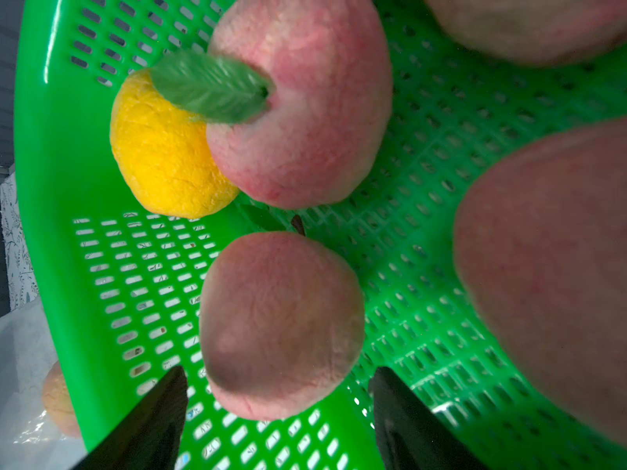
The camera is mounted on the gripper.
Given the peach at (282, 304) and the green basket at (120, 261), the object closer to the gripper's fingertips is the peach.
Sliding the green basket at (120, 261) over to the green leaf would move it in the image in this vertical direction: up.
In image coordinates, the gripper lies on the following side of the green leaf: right.
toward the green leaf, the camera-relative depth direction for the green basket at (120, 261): closer
